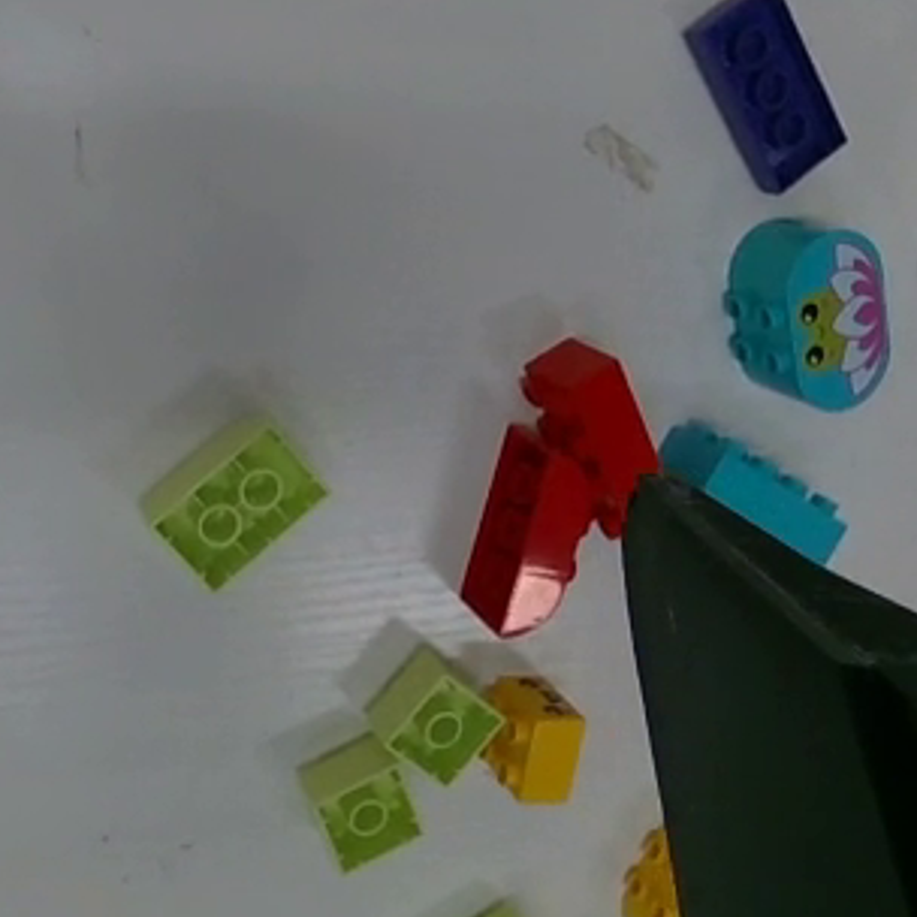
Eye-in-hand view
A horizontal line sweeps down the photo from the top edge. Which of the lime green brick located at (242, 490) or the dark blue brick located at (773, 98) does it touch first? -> the dark blue brick
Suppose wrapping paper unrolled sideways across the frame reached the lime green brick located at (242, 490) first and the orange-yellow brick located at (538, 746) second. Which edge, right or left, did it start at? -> left
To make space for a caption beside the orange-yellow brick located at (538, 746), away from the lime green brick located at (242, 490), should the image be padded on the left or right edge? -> right
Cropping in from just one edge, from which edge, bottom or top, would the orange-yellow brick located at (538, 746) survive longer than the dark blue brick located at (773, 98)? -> top
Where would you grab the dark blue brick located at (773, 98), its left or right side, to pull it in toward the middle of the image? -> left
